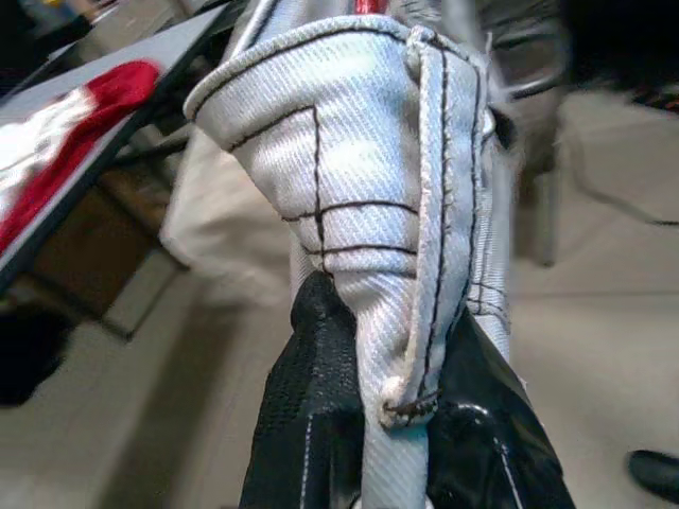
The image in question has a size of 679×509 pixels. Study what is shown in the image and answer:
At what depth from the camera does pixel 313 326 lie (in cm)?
6.3

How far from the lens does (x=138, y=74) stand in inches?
28.15

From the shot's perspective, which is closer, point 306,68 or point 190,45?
point 306,68

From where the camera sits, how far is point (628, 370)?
81.5 cm

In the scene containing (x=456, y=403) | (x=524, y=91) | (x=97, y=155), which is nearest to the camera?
(x=456, y=403)

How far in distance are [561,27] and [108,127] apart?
35.25 inches

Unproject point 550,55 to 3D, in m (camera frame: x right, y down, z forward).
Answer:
(0.418, -0.412, 0.863)

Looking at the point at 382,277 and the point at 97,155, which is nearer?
the point at 382,277

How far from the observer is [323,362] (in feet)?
0.198

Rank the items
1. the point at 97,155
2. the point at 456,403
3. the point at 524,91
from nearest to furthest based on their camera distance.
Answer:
the point at 456,403 < the point at 97,155 < the point at 524,91

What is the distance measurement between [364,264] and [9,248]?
555 mm

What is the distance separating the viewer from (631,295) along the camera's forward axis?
863mm

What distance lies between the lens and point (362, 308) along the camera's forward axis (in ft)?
0.207

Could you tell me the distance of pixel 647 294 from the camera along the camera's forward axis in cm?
85.9

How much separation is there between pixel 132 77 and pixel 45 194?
0.296m

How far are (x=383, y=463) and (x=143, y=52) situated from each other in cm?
100.1

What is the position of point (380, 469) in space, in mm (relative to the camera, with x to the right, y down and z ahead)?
(5, 29, 58)

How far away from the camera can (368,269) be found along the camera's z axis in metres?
0.063

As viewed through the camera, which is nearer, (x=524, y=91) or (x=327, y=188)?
(x=327, y=188)

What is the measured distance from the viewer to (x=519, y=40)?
903 millimetres

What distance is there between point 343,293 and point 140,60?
34.29 inches

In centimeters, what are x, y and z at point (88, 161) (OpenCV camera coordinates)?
(-34.4, -12.9, 57.0)

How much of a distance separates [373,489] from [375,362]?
17 millimetres
